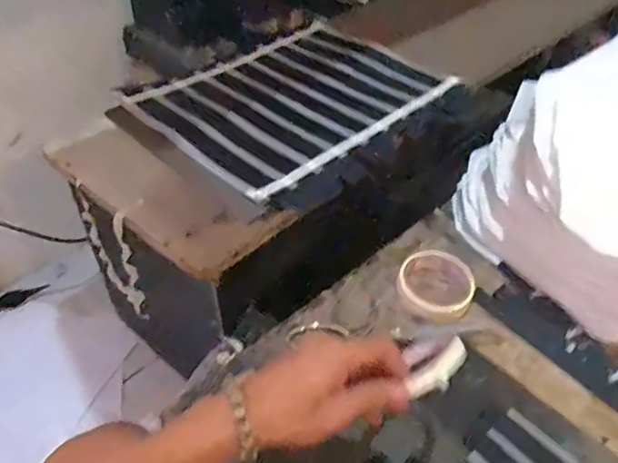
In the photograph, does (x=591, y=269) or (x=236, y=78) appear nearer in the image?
(x=591, y=269)

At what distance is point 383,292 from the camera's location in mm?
680

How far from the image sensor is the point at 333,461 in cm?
52.0

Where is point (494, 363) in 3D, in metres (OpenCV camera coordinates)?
(0.201, 0.143, 0.593)

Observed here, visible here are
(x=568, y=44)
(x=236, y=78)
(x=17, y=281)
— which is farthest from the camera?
(x=17, y=281)

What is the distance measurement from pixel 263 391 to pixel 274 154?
1.609 ft

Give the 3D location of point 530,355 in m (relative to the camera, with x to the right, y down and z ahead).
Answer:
(0.244, 0.137, 0.606)

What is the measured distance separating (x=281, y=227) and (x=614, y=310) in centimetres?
40.9

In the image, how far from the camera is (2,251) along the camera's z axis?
1095mm

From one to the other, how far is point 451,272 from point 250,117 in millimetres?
351

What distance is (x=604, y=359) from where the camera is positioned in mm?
610

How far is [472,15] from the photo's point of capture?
35.36 inches

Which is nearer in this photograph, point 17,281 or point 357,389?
point 357,389

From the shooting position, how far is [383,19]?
843 millimetres

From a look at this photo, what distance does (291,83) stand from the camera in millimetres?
808

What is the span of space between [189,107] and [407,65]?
375 mm

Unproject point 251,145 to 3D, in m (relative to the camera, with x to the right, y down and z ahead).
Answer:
(-0.084, -0.125, 0.798)

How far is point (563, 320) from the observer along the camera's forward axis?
64.3cm

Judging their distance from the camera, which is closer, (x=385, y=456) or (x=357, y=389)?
(x=357, y=389)

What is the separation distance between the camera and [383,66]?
874 millimetres

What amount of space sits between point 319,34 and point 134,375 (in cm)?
68.4

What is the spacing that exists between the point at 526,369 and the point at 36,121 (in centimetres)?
96.8

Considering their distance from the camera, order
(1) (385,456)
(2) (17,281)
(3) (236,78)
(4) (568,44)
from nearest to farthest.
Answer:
(1) (385,456) → (3) (236,78) → (4) (568,44) → (2) (17,281)
